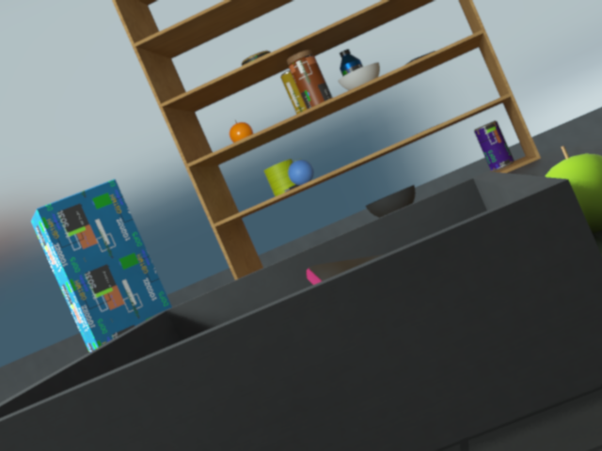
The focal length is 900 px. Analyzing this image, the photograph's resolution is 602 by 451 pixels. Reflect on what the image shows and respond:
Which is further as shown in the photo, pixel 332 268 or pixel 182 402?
pixel 332 268

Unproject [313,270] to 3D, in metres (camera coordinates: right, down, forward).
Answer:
(0.009, 0.031, 0.621)

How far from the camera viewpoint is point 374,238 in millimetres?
726

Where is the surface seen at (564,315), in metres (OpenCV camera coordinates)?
(0.098, 0.033, 0.331)

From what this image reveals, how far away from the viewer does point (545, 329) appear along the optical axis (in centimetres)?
33.3

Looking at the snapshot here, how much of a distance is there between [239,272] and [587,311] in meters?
2.023

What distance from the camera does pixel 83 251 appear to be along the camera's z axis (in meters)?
0.762

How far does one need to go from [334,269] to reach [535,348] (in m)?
0.293

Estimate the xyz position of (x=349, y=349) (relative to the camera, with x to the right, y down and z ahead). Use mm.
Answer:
(18, 47, 343)

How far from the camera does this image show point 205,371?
35.1cm

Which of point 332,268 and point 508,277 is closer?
point 508,277

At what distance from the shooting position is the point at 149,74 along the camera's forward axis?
2300 millimetres

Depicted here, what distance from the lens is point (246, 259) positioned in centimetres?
245.6

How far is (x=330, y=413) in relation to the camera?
0.345m

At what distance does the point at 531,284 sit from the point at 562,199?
3.3 cm

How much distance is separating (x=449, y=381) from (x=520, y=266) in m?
0.051

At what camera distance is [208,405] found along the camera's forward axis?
1.153 feet

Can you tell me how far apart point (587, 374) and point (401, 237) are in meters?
0.395

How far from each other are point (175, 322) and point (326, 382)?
42.4 cm

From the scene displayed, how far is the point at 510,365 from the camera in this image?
33.5 cm
